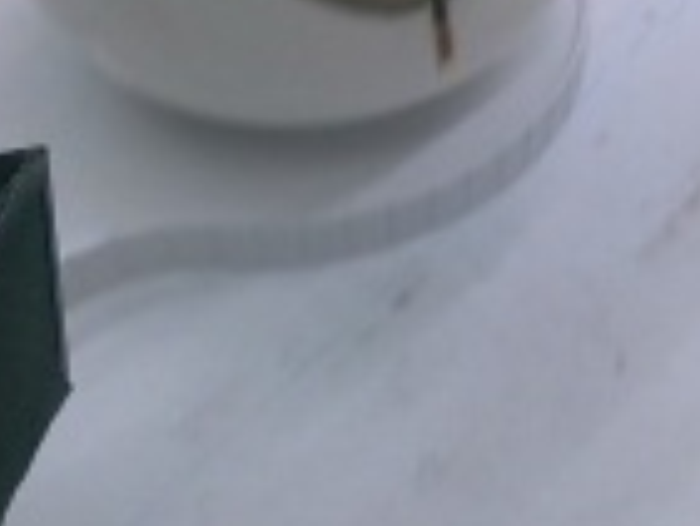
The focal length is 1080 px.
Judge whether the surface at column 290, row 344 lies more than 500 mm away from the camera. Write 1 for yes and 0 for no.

0

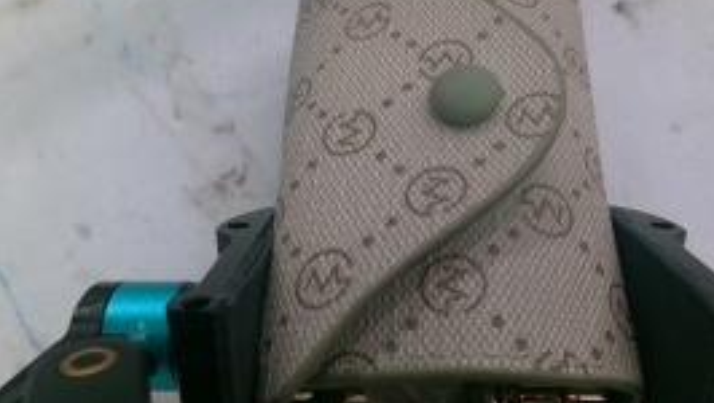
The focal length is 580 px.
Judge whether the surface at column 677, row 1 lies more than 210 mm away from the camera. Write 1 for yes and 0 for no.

0

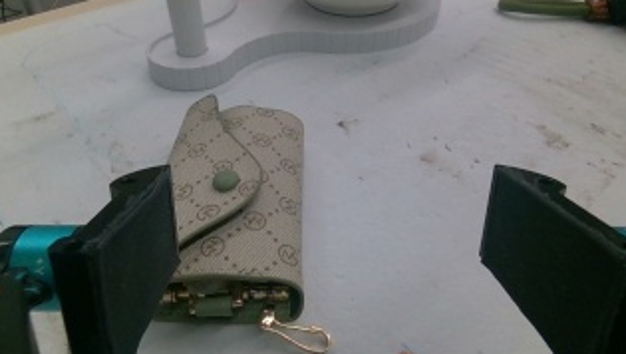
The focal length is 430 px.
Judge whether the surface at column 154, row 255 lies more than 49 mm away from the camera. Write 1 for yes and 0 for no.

1

